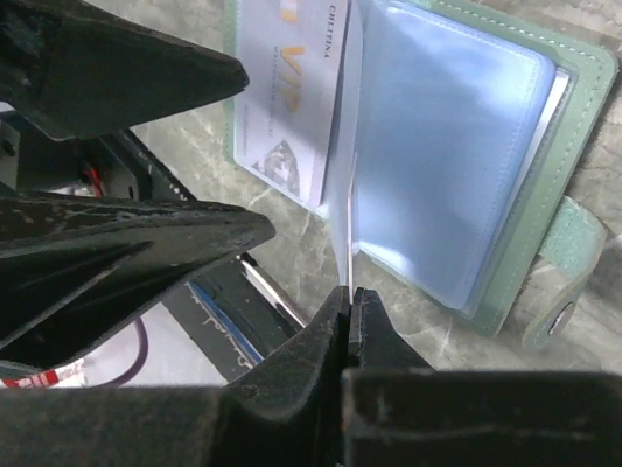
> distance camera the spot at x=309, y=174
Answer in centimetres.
21.2 cm
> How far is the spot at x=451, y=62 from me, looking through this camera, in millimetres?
145 mm
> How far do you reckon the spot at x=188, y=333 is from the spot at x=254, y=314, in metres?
0.099 m
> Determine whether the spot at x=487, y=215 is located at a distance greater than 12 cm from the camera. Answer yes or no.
yes
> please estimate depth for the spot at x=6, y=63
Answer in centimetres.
16.6 cm
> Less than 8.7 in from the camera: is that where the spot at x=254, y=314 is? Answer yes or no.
no
